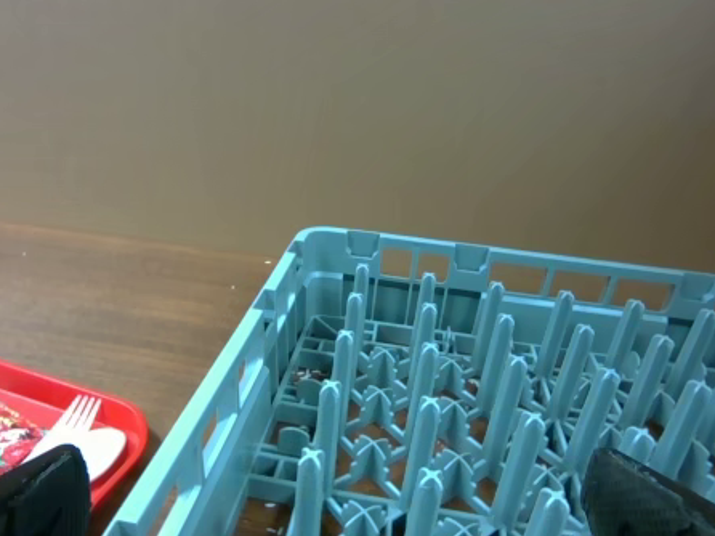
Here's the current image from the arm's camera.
**Question:** After a 50 cm push forward along its pointing axis, is the end effector still shy of the red serving tray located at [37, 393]? Answer yes or no.
**Answer:** no

**Question:** Give the horizontal offset in the image from the fingertips to the red serving tray. A rough figure will do. Answer in a sentence.
**Answer:** I'd say 22 cm to the left.

